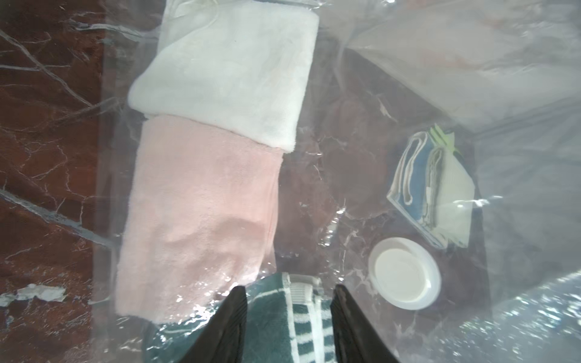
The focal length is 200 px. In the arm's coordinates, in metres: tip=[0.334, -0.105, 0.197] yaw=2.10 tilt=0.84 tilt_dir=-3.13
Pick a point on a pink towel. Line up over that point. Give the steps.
Pink towel: pixel (201, 204)
Going straight down, the gripper lands at: (218, 255)
Offset right in the image ≈ -0.032 m
Offset up in the image ≈ 0.051 m
Image right, in the arm's axes = (cos(yaw), sin(yaw)) = (cos(2.10), sin(2.10)) = (-0.505, 0.863)
Image up, in the arm's axes = (-sin(yaw), cos(yaw)) = (-0.863, -0.505)
Move = offset right × image right + offset up × image up = -0.032 × (-0.505, 0.863) + 0.051 × (-0.863, -0.505) = (-0.028, -0.053) m
New position = tip + move = (0.334, -0.105) + (-0.028, -0.053) = (0.306, -0.158) m
Length of the move = √((-0.028)² + (-0.053)²) = 0.060 m
Lined up before the move (within 0.02 m)? 0.060 ≥ 0.02, so no
